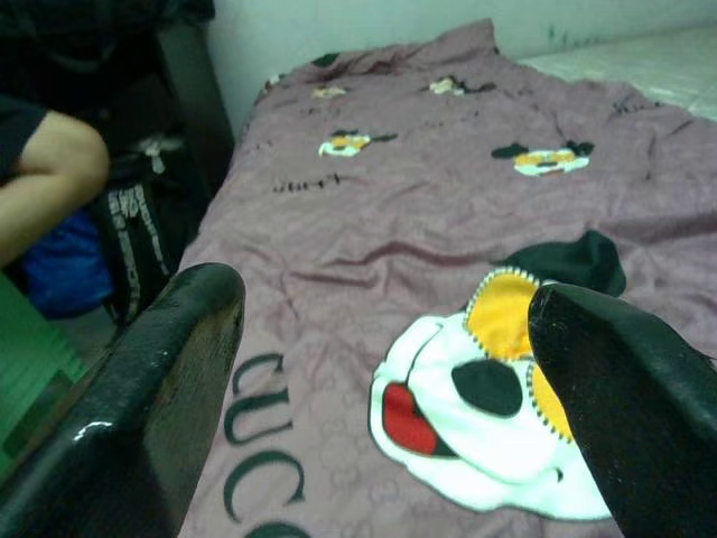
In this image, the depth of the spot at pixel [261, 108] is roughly 44.2 in.
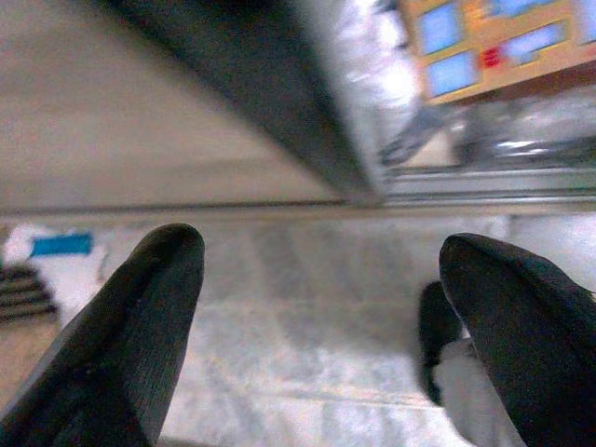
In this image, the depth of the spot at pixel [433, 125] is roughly 13.5 in.
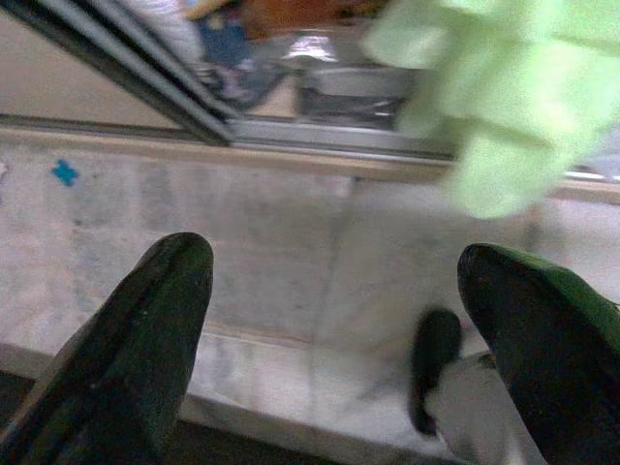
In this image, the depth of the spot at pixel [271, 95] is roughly 23.0 in.
